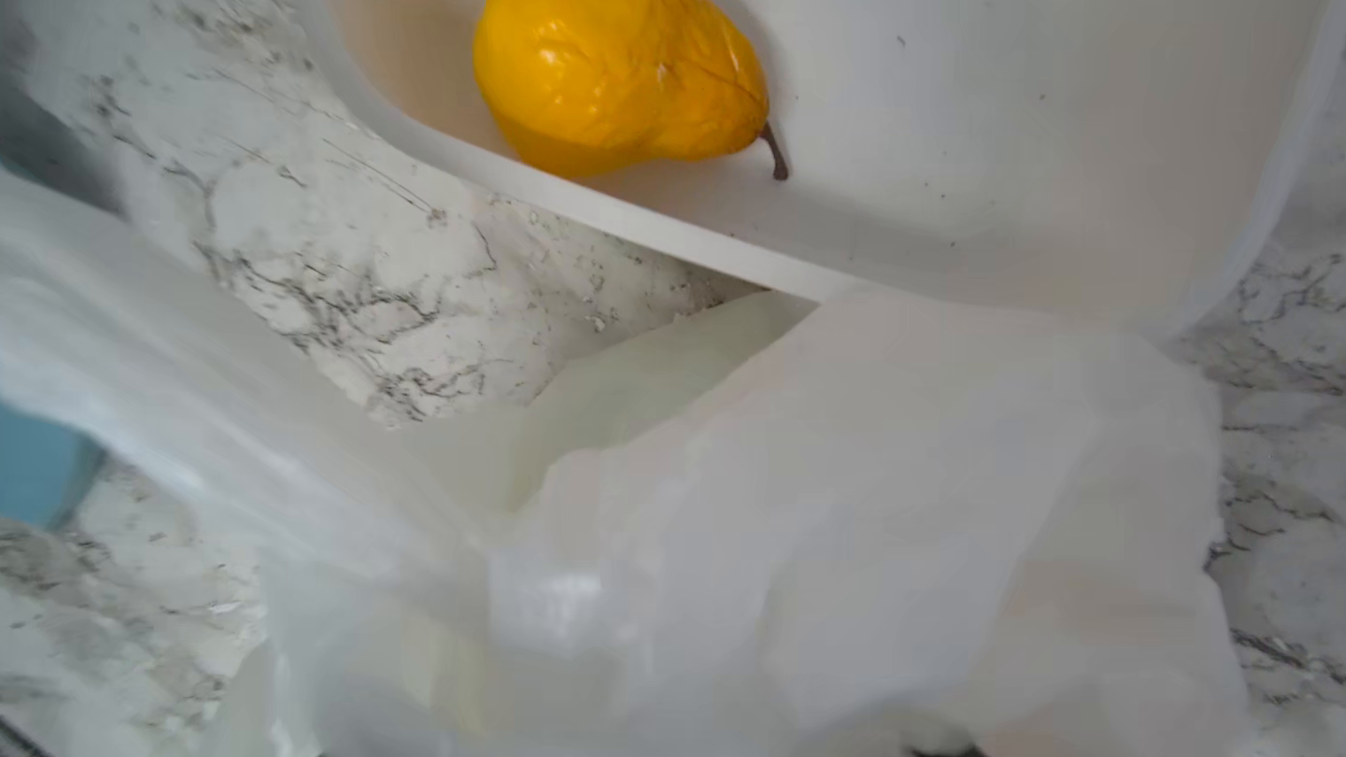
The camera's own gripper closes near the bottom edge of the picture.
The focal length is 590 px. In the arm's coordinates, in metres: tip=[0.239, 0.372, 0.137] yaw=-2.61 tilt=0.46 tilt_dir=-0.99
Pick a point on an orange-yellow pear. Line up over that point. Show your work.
Orange-yellow pear: pixel (619, 73)
Where the gripper would land: (642, 553)
Error right in the picture ~ -0.007 m
Error up in the picture ~ 0.130 m
Picture right, in the arm's axes = (cos(yaw), sin(yaw)) = (cos(-2.61), sin(-2.61)) = (-0.862, -0.507)
Picture up, in the arm's axes = (-sin(yaw), cos(yaw)) = (0.507, -0.862)
Move = error right * picture right + error up * picture up = -0.007 * (-0.862, -0.507) + 0.130 * (0.507, -0.862) = (0.072, -0.109) m
Goal = tip + move = (0.239, 0.372) + (0.072, -0.109) = (0.311, 0.263) m
Distance to move = sqrt(0.072**2 + (-0.109)**2) = 0.131 m
Already lined up (within 0.02 m)? 0.131 >= 0.02, so no
